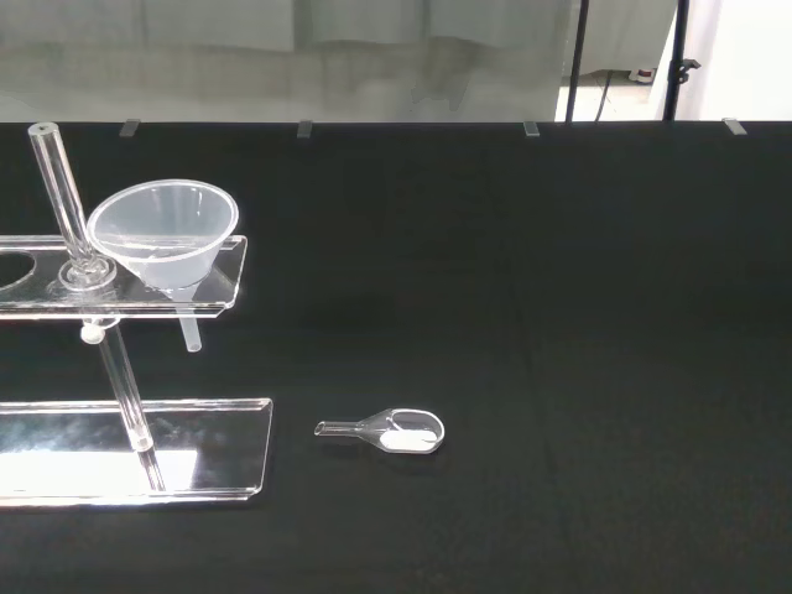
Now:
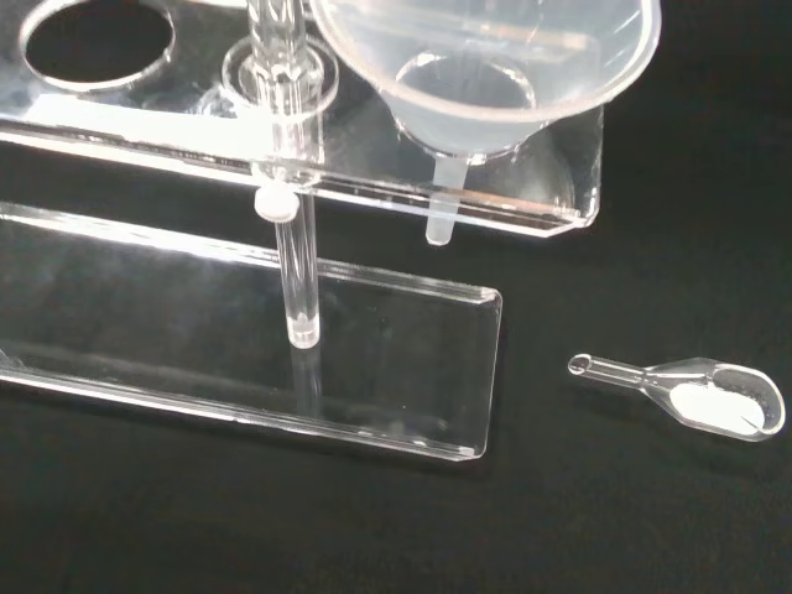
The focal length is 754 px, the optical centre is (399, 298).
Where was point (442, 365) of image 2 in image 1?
[235, 447]
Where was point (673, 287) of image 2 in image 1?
[383, 379]
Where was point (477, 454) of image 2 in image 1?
[257, 489]
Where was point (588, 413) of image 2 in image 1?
[329, 457]
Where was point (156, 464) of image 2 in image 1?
[47, 534]
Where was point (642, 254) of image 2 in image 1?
[364, 364]
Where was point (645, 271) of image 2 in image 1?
[365, 373]
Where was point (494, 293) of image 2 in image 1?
[268, 401]
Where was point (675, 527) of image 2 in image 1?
[383, 509]
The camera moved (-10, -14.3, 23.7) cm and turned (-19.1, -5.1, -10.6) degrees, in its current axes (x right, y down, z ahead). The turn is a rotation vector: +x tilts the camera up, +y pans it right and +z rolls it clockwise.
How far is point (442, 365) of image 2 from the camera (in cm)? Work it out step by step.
Same point in image 1: (235, 447)
Lens distortion: small
With the camera's turn undone = (235, 447) rotated by (19.1, 5.1, 10.6) degrees = (304, 168)
Parallax in y = 168 - 365 = -197 px
Pixels from centre = 168 - 298 = -130 px
Depth = (focal length * move down - pixels from centre * move ahead) / parallax = (754 * (-14.3) - (-130) * 23.7) / (-197) = (-10782.2 - (-3081)) / (-197) = -7701.2 / (-197) = 39.1 cm
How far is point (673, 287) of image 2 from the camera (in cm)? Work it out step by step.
Same point in image 1: (383, 379)
Lens distortion: small
With the camera's turn undone = (383, 379) rotated by (19.1, 5.1, 10.6) degrees = (460, 128)
Parallax in x = 460 - 673 = -213 px
Pixels from centre = 460 - 399 = 61 px
Depth = (focal length * move right - pixels from centre * move ahead) / parallax = (754 * (-10) - 61 * 23.7) / (-213) = (-7540 - 1445.7) / (-213) = -8985.7 / (-213) = 42.2 cm
